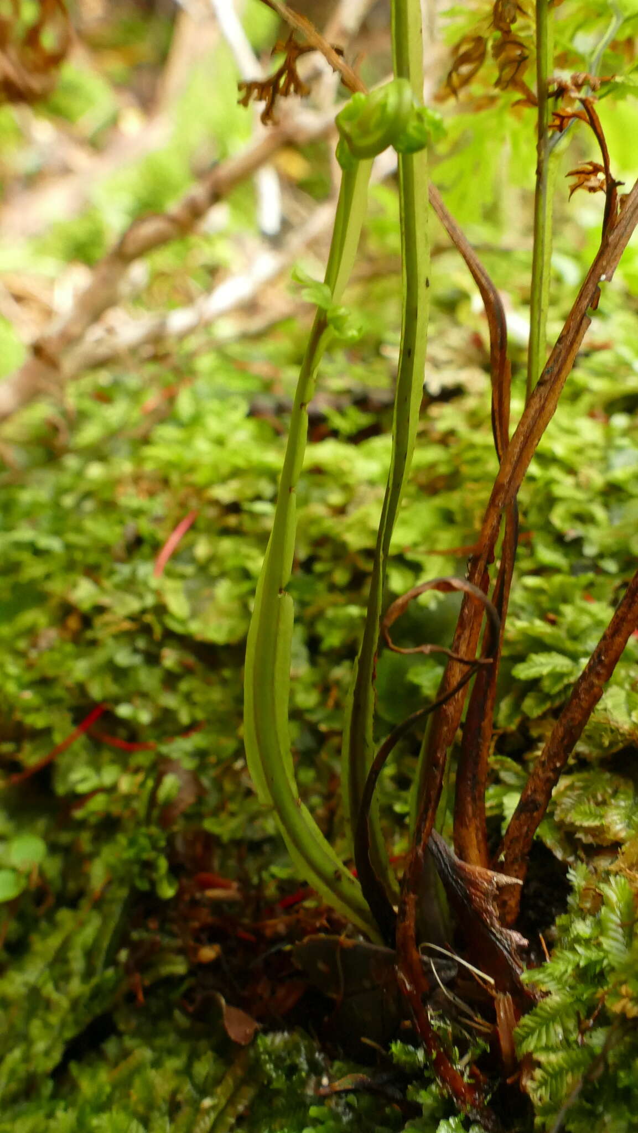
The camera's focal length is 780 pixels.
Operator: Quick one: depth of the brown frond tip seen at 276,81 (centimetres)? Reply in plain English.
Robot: Seen from the camera, the brown frond tip seen at 276,81 lies at a depth of 10.9 centimetres.
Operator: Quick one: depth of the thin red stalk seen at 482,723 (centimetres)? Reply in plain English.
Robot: Seen from the camera, the thin red stalk seen at 482,723 lies at a depth of 11.5 centimetres.
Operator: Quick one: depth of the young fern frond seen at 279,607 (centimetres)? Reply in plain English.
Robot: Seen from the camera, the young fern frond seen at 279,607 lies at a depth of 10.8 centimetres.
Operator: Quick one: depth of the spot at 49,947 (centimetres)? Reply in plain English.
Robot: Seen from the camera, the spot at 49,947 lies at a depth of 16.4 centimetres.
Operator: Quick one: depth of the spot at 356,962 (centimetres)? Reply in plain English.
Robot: Seen from the camera, the spot at 356,962 lies at a depth of 12.3 centimetres.
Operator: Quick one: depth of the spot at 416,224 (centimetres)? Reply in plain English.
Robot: Seen from the camera, the spot at 416,224 lies at a depth of 9.7 centimetres.
